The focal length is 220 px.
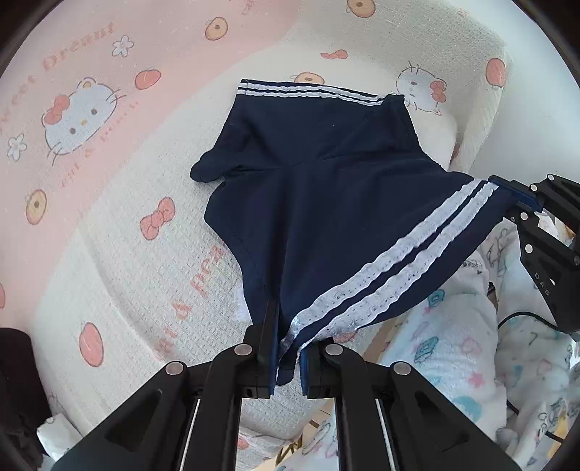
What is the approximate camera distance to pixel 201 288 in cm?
20.6

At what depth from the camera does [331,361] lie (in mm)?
72

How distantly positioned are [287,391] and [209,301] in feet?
0.373

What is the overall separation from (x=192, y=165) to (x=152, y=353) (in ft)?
0.736

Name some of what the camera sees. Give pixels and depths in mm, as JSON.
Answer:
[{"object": "navy garment", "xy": [326, 203], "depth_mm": 180}]

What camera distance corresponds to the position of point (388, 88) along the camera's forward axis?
304 millimetres

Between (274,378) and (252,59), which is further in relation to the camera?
(252,59)

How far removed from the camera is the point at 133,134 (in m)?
0.275

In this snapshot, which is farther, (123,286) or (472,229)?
(123,286)

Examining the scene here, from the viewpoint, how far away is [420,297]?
0.339 ft

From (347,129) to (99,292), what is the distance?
14.35 inches

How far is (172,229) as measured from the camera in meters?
0.224

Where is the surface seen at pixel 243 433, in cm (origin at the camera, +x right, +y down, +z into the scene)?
(-4.5, 18.3, 15.7)

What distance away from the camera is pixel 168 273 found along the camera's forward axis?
20.9 centimetres

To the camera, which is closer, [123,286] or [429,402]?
[429,402]

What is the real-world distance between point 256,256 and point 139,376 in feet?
0.643

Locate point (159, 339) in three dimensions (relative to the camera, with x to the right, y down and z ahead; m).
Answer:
(-0.134, 0.097, 0.189)

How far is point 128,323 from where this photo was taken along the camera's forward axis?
192 millimetres
